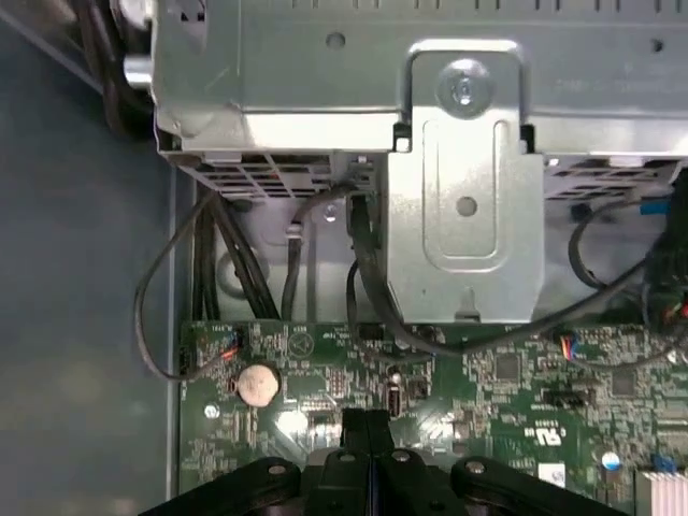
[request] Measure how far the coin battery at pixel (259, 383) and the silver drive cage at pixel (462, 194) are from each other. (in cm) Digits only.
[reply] 13.3
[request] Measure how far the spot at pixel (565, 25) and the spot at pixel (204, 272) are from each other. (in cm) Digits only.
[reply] 18.8
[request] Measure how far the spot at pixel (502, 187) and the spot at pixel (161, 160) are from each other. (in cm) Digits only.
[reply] 14.7
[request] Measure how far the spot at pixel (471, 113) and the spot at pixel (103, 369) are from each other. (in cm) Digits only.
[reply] 15.0
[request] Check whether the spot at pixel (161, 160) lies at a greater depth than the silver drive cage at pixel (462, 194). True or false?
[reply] True.
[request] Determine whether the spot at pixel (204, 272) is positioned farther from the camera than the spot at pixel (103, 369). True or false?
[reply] True.
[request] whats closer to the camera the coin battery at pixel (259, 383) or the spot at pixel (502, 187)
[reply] spot at pixel (502, 187)
